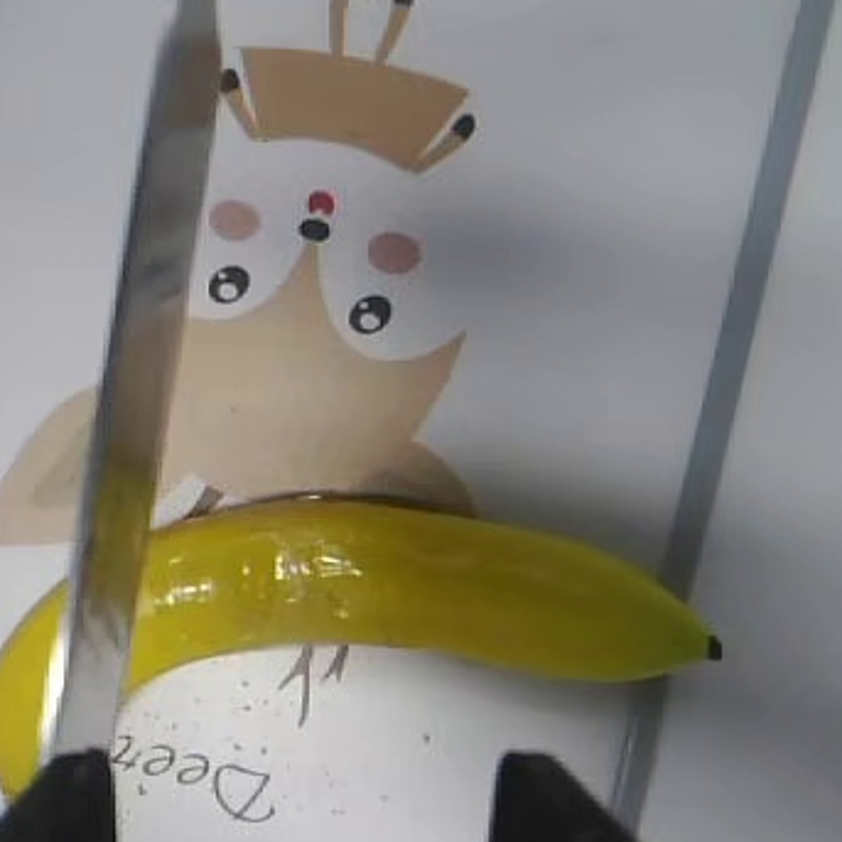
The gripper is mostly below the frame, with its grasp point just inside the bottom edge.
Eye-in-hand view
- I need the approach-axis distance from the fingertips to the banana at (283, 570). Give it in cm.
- Approximately 17.2 cm
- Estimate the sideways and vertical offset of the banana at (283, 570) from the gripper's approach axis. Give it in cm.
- 0.1 cm to the left, then 4.6 cm down
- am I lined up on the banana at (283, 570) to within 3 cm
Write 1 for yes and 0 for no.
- 0
